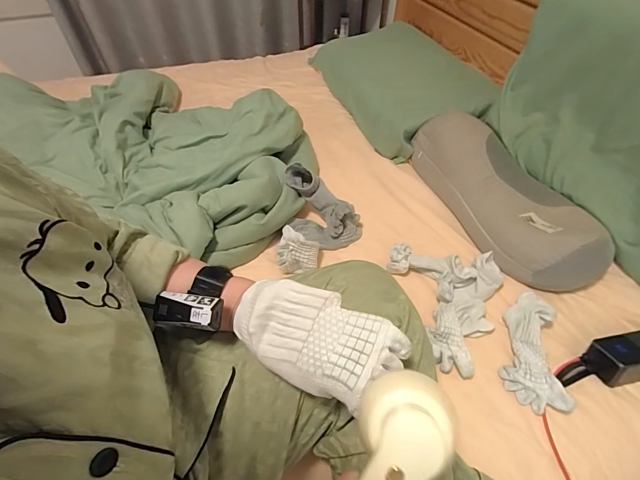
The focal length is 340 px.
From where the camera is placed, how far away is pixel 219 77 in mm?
1194

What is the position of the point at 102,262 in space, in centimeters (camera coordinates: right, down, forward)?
(-18.0, 1.8, 27.7)

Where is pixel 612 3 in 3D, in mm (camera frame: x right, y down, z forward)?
(518, -418, 593)

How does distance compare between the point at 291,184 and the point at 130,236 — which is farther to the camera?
the point at 291,184

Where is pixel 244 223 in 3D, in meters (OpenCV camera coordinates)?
(-0.146, -0.032, 0.652)

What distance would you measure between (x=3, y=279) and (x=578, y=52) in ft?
2.999

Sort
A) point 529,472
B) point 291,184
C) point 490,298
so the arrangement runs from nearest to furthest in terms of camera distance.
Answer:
point 529,472 → point 490,298 → point 291,184

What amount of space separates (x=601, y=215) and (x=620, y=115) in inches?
7.10

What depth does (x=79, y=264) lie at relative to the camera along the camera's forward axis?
257 mm

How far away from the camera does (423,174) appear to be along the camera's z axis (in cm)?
80.3

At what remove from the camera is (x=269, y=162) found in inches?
28.82

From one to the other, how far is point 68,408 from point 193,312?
0.141m

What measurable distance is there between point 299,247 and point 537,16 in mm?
716

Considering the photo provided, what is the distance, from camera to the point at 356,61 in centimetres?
113.0

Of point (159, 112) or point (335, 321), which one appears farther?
point (159, 112)

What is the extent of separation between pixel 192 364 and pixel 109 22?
1739 millimetres

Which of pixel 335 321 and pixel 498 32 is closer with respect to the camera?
pixel 335 321

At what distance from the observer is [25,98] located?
2.846ft

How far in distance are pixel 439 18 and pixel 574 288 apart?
3.216 ft

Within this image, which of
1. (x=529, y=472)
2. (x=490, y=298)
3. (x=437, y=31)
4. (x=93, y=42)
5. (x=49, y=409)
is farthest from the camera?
(x=93, y=42)

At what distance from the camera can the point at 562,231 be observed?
58.5 cm

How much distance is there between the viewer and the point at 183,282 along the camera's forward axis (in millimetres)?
390

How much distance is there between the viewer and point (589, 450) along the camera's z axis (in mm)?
460
